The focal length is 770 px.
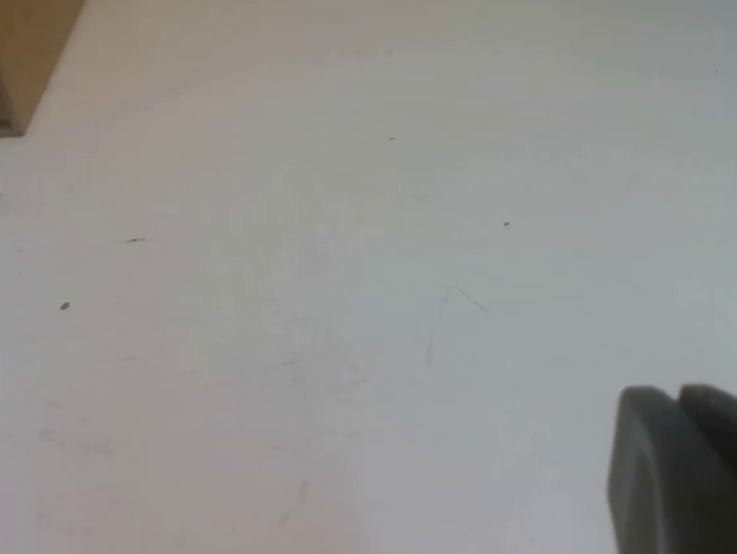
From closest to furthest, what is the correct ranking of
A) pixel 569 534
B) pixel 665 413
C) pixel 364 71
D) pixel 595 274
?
pixel 665 413, pixel 569 534, pixel 595 274, pixel 364 71

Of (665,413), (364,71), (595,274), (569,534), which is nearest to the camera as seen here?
(665,413)

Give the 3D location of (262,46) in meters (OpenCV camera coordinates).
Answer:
(-0.066, -0.144, 0.493)

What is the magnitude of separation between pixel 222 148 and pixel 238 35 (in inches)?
5.26

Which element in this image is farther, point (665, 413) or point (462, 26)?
point (462, 26)

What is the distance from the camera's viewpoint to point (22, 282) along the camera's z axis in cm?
33.6

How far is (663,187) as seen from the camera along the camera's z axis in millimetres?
367

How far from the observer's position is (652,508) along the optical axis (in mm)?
93

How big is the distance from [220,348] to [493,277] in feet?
0.382

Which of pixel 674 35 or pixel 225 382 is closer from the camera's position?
pixel 225 382

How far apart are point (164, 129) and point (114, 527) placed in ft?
0.791

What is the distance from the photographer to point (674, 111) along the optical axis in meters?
0.417

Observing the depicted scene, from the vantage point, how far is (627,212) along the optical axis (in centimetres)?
35.4

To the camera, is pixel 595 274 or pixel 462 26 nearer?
pixel 595 274

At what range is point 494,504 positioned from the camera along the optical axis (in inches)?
9.67

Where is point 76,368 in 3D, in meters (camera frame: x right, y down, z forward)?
(-0.111, 0.035, 0.298)

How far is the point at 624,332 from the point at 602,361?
1.9 centimetres

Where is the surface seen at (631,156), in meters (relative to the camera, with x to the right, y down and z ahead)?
(0.130, -0.060, 0.387)

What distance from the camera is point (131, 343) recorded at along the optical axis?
30.6cm

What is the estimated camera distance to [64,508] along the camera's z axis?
9.94 inches

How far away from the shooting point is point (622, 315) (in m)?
0.305

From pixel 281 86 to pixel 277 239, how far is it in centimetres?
14.1

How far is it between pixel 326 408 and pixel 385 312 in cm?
5.2
